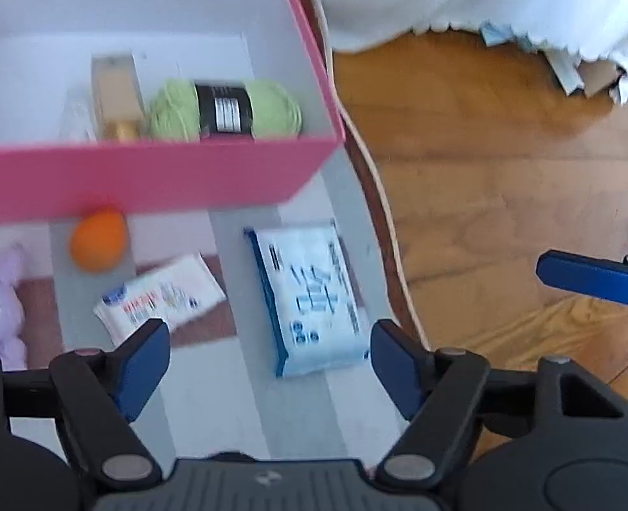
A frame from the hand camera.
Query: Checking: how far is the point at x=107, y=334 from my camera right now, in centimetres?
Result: The depth is 33.0 centimetres.
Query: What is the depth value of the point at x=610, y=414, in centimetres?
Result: Maybe 7.5 centimetres.
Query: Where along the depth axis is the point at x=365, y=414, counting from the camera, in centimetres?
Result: About 40.0 centimetres from the camera.
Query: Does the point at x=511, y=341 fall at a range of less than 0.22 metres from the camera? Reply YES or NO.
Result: NO.
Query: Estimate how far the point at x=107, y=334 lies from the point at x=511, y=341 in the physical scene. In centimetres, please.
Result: Straight line: 42.0 centimetres.
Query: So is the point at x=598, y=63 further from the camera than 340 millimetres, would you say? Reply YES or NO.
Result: YES.
